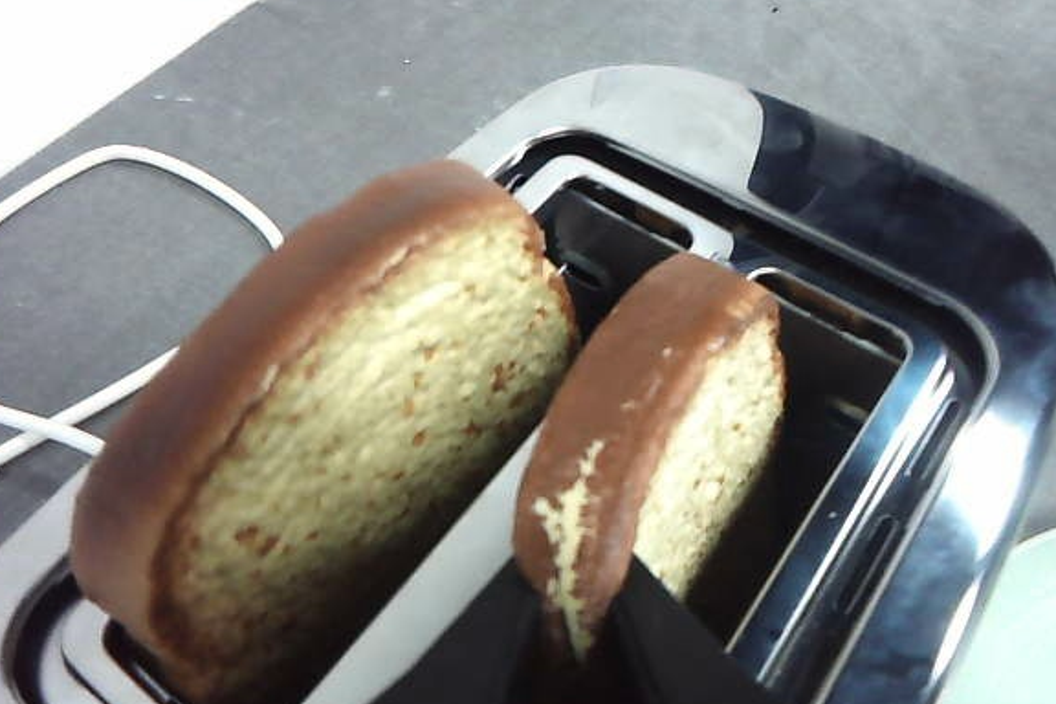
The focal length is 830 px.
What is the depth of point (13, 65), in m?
0.45
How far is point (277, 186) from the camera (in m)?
0.46
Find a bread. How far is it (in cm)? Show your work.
Location: (334, 415)
Endpoints: (138, 642), (516, 203)
Size in the image = √((516 - 138)² + (642 - 203)²) = 579 px
True size ≈ 9.8 cm
Depth = focal length × true size / size in the image = 830 × 9.8 / 579 = 14.0 cm
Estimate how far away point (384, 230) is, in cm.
14.2
